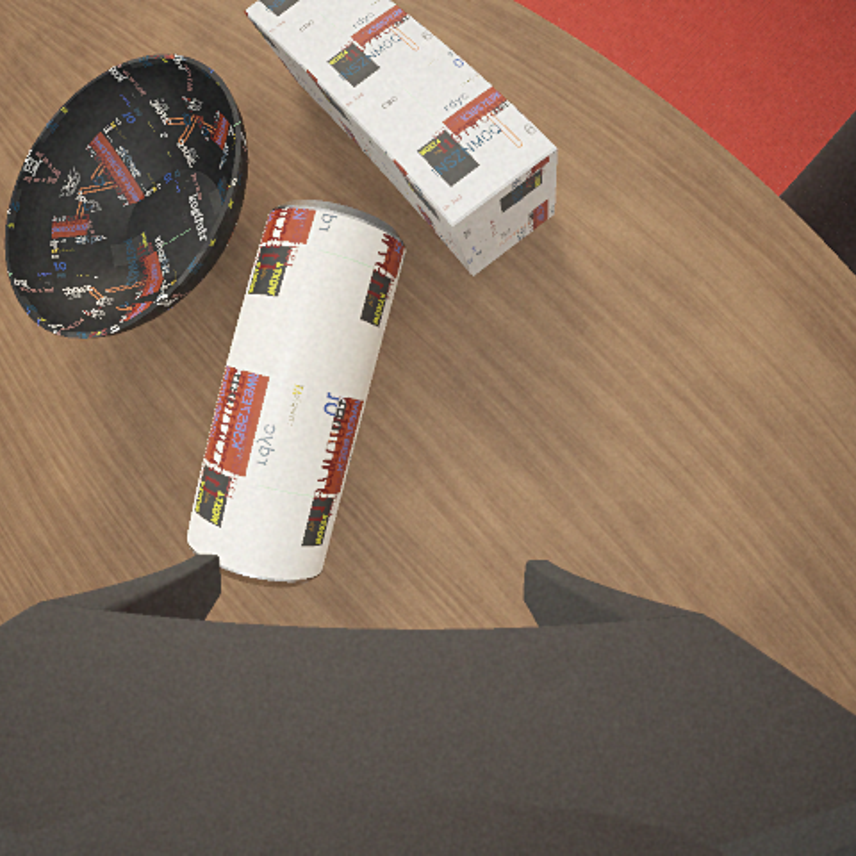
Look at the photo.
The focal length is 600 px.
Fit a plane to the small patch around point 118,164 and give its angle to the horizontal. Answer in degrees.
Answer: 48
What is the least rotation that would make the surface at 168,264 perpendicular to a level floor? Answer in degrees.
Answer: 90
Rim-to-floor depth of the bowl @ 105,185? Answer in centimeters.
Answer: 5.0
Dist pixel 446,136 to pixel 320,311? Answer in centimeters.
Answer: 7.0
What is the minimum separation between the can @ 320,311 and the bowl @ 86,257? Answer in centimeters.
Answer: 1.2
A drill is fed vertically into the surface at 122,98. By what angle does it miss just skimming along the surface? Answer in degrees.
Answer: 27
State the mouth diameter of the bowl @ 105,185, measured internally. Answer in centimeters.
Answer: 12.3
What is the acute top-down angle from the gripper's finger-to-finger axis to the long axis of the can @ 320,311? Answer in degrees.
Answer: 76
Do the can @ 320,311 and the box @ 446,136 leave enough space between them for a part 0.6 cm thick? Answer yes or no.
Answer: Yes
